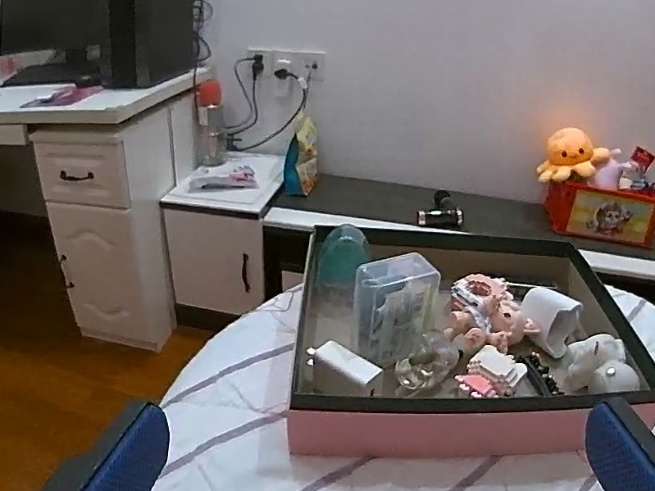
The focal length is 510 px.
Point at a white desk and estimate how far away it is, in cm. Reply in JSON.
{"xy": [74, 111], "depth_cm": 102.5}
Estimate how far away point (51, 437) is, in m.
1.051
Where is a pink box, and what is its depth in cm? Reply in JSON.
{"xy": [434, 433], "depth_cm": 32.1}
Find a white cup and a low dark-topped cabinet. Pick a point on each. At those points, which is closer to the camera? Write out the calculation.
White cup: pixel (553, 320), depth ≈ 42.1 cm
Low dark-topped cabinet: pixel (484, 218), depth ≈ 140.5 cm
Compare the depths: 42.1 < 140.5
Answer: white cup
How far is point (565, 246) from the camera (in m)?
0.520
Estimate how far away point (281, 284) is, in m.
1.409
